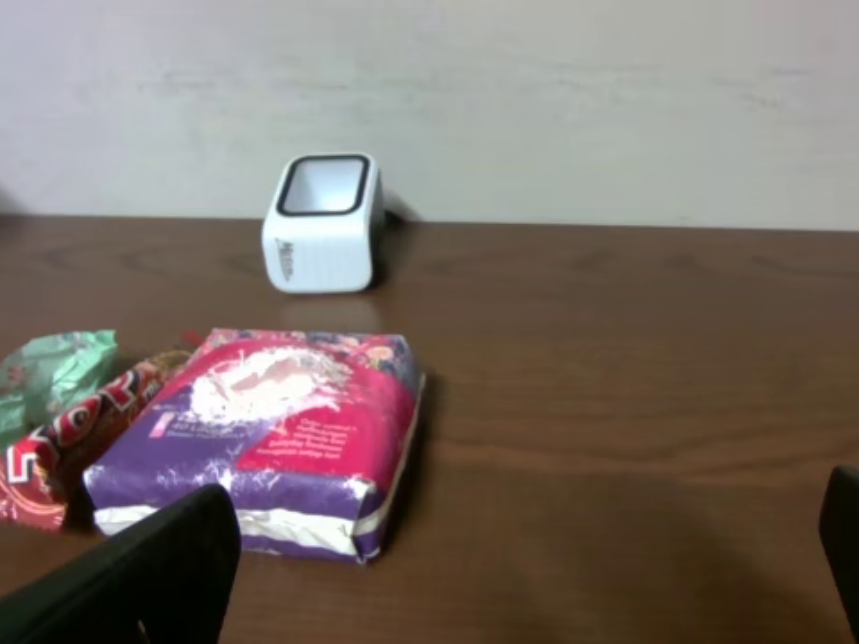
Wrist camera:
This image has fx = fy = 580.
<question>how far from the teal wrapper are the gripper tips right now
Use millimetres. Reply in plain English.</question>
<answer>The gap is 381mm.</answer>
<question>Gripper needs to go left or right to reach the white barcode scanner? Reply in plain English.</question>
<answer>Confirmed: left.</answer>
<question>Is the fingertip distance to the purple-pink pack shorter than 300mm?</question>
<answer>yes</answer>
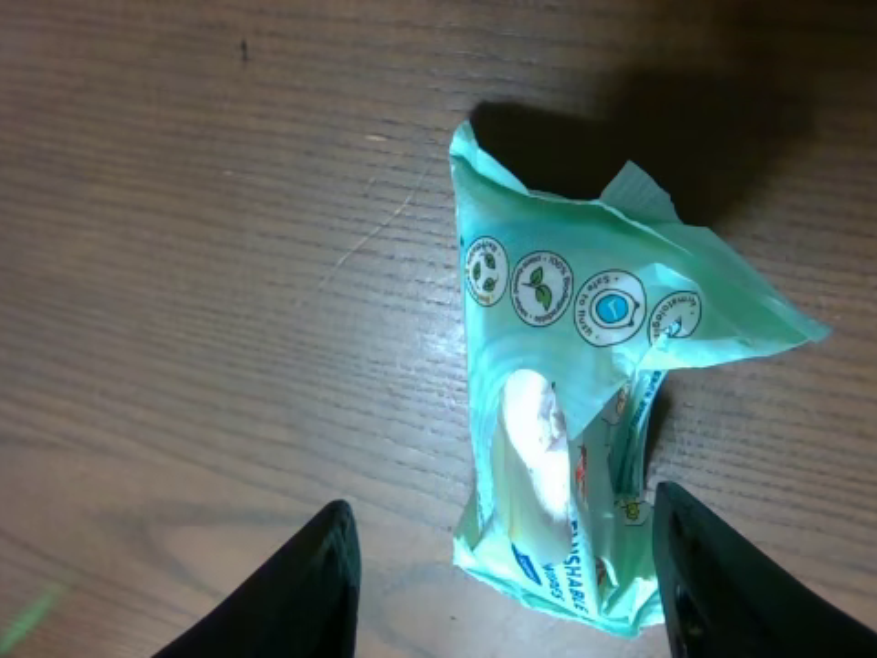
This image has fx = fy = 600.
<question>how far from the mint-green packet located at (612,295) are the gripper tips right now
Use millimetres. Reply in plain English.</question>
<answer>The gap is 47mm.</answer>
